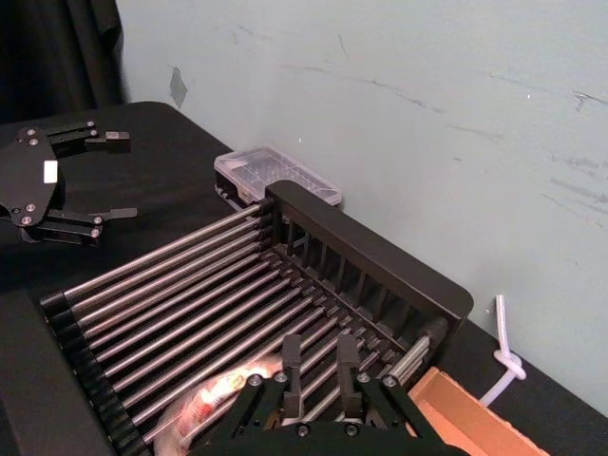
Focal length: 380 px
<question>Compute the norm of the vector from the spot at (x=256, y=255) to the spot at (x=194, y=105). [centimetres] Digits only.</question>
<answer>41.3</answer>
<question>distance from camera to the spot at (x=28, y=109) (centimetres)? Digits only.</question>
<answer>88.1</answer>
<question>Depth to the spot at (x=135, y=400), please. [centimetres] Digits only.</question>
<answer>27.1</answer>
<question>Could you work out the distance between the spot at (x=135, y=400) and the spot at (x=402, y=221) (centimetres)? Digits only.</question>
<answer>29.4</answer>
<question>Which sits in front relative to the camera, the spot at (x=256, y=255) or the spot at (x=495, y=199)?</question>
<answer>spot at (x=495, y=199)</answer>
<question>What depth does the camera see the spot at (x=402, y=221) at (centimetres)? Digits only.</question>
<answer>40.1</answer>
<question>Which of the spot at (x=194, y=105) and the spot at (x=161, y=274) is the camera farther from?</question>
<answer>spot at (x=194, y=105)</answer>
